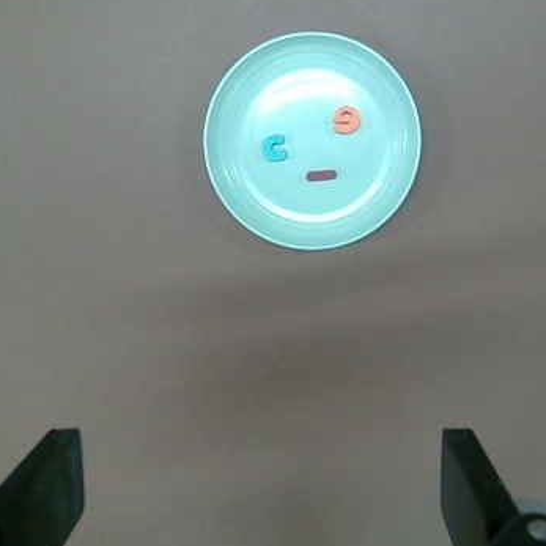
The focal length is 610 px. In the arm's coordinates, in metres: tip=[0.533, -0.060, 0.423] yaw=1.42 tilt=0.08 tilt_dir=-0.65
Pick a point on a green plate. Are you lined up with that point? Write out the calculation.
Green plate: pixel (313, 121)
Going straight down, the gripper lands at: (309, 205)
Offset right in the image ~ 0.005 m
Offset up in the image ~ 0.079 m
Image right, in the arm's axes = (cos(yaw), sin(yaw)) = (cos(1.42), sin(1.42)) = (0.150, 0.989)
Image up, in the arm's axes = (-sin(yaw), cos(yaw)) = (-0.989, 0.150)
Move = offset right * image right + offset up * image up = 0.005 * (0.150, 0.989) + 0.079 * (-0.989, 0.150) = (-0.077, 0.017) m
Goal = tip + move = (0.533, -0.060) + (-0.077, 0.017) = (0.456, -0.043) m
Distance to move = sqrt((-0.077)**2 + 0.017**2) = 0.079 m
Lined up (within 0.02 m)? 0.079 >= 0.02, so no
